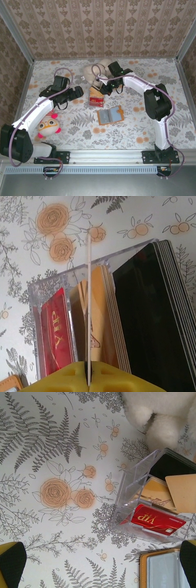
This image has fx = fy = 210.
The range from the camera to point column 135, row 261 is 5in.
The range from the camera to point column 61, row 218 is 9in.
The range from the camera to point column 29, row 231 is 9in.
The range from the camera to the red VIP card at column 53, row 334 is 6in.
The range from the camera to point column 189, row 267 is 7in.
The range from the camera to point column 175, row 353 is 4in.
